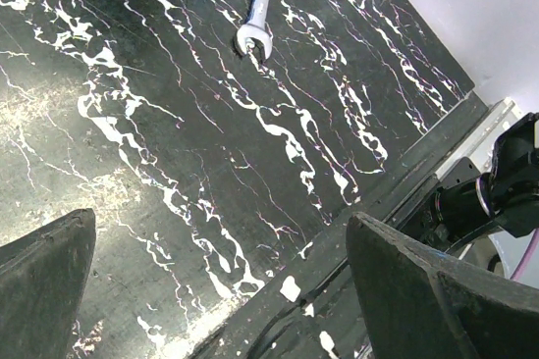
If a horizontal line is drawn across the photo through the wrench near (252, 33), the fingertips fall below it.
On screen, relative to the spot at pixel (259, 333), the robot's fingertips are higher.
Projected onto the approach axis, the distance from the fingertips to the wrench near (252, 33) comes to 322 millimetres.
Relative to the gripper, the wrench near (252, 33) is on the right.
